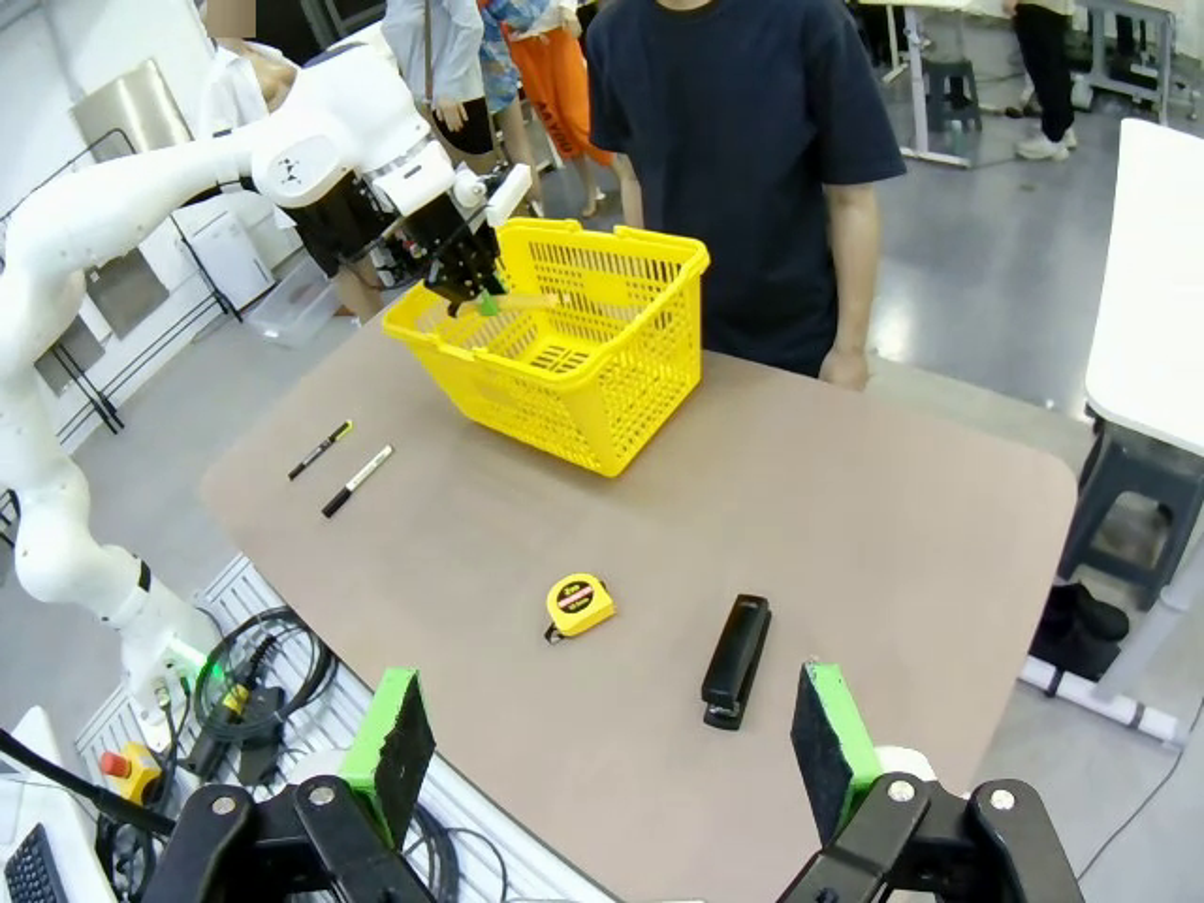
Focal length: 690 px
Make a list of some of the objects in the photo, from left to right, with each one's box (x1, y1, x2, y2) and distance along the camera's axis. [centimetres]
- red emergency stop button: [100, 751, 132, 779], 74.2 cm
- clear plastic bin: [246, 256, 341, 348], 326.5 cm
- yellow plastic basket: [384, 218, 709, 476], 63.6 cm
- yellow tape measure: [546, 574, 615, 643], 66.8 cm
- black stapler: [702, 594, 771, 730], 55.5 cm
- white table: [862, 0, 973, 169], 283.2 cm
- gray plastic stool: [924, 58, 982, 132], 305.4 cm
- gray plastic stool: [1057, 423, 1204, 610], 113.5 cm
- white table: [1085, 119, 1204, 704], 67.4 cm

